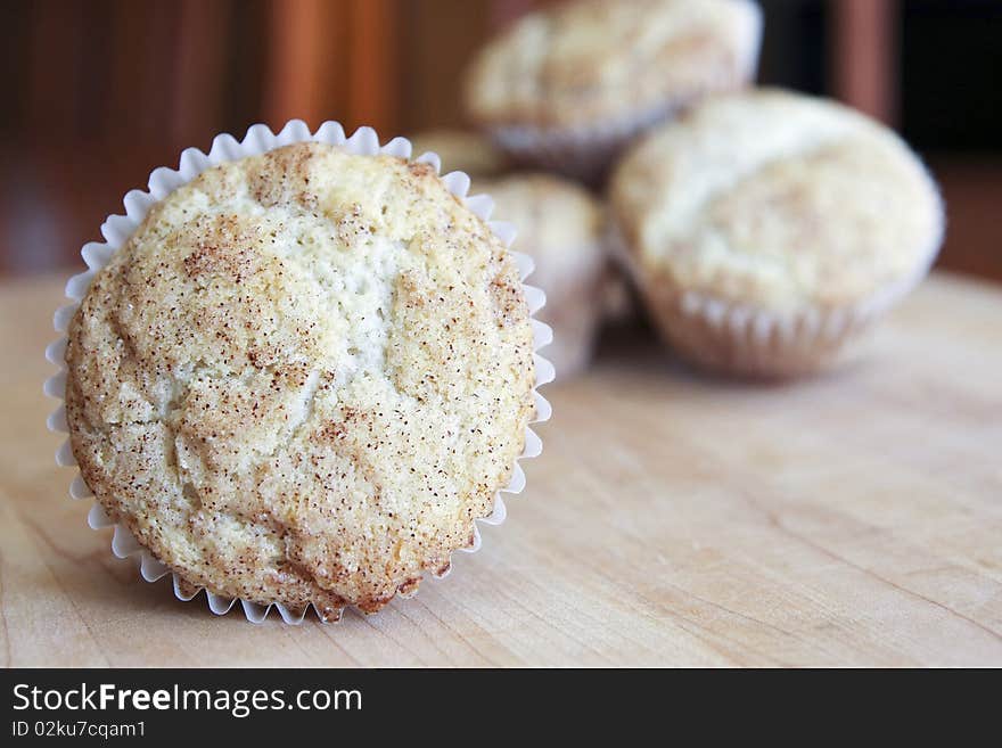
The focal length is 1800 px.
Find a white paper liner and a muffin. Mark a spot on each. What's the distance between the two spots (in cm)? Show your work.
White paper liner: at (194, 170), depth ≈ 26.5 cm
Muffin: at (300, 377), depth ≈ 24.4 cm
Offset in the image plane ≈ 3.5 cm
Depth offset = 26.5 − 24.4 = 2.1 cm
Total distance = √(offset in the image plane² + depth offset²) = √(3.5² + 2.1²) = 4.1 cm
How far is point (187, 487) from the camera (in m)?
0.244
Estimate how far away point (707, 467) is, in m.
0.323
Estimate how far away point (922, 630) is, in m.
0.249
